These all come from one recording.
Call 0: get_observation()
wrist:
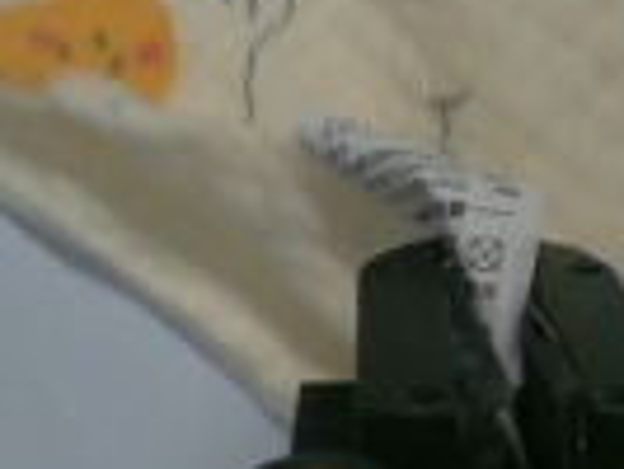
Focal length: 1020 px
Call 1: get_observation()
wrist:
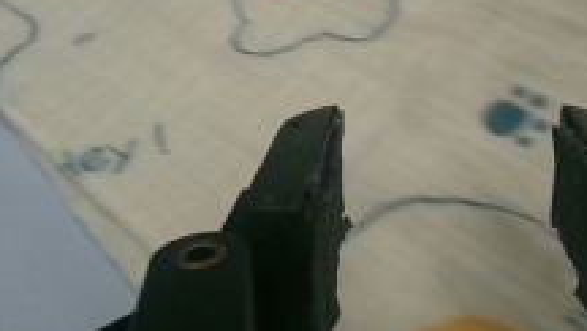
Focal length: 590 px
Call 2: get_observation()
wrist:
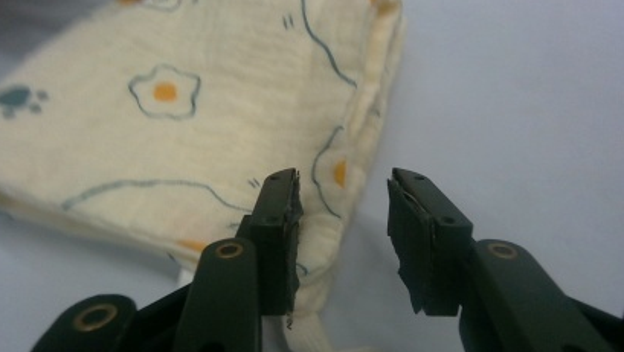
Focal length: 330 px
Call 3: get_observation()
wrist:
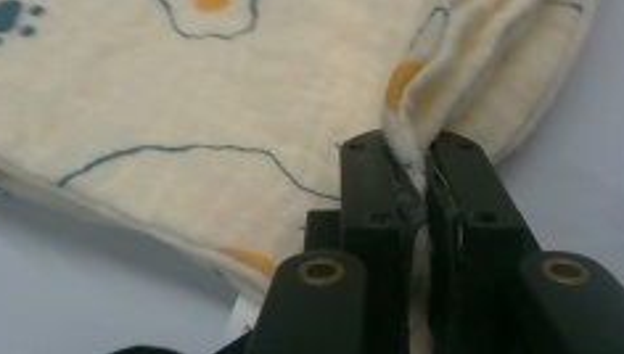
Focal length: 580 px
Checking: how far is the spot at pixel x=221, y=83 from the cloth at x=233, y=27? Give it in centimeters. About 2cm
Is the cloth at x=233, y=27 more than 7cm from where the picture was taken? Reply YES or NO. YES
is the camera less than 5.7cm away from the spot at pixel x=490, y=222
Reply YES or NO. NO
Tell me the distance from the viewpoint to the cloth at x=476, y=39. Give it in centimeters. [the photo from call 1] About 16cm
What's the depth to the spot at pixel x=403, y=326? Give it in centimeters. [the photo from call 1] About 13cm
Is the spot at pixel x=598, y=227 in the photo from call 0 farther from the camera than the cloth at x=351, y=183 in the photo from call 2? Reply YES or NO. YES
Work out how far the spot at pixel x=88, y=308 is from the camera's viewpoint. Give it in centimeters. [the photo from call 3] About 14cm
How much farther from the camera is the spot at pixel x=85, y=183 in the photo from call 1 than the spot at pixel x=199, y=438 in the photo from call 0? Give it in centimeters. 4cm
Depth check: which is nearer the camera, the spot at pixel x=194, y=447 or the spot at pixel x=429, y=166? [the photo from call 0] The spot at pixel x=429, y=166
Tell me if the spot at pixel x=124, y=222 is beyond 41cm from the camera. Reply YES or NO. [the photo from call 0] NO
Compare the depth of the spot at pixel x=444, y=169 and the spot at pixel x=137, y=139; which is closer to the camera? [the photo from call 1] The spot at pixel x=444, y=169
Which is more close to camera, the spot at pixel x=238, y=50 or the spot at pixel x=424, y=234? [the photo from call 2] The spot at pixel x=424, y=234
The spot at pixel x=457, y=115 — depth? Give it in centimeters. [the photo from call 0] About 16cm
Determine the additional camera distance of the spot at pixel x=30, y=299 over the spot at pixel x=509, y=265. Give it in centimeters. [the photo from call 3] About 7cm
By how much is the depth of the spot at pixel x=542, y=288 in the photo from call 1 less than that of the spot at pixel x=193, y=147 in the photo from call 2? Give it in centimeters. 2cm
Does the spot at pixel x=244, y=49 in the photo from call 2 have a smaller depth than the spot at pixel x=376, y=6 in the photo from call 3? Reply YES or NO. NO
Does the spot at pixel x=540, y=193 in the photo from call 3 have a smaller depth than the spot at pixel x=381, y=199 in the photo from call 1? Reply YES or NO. YES
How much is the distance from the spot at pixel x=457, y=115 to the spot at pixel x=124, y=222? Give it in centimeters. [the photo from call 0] About 6cm
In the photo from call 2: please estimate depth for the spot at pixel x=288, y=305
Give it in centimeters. About 8cm
